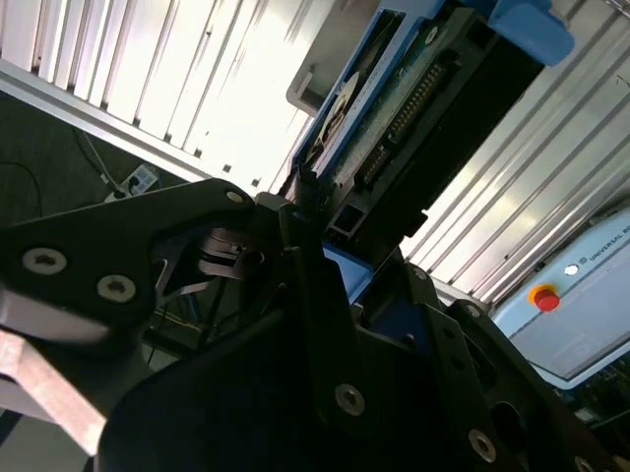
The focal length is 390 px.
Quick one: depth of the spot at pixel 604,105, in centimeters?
44.0 cm
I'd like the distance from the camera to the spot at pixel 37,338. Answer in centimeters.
6.3 cm
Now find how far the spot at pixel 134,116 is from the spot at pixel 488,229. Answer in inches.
18.9 in
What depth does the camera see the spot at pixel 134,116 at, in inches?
18.5 in
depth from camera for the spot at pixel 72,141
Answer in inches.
53.7 in
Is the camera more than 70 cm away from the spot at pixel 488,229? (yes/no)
no
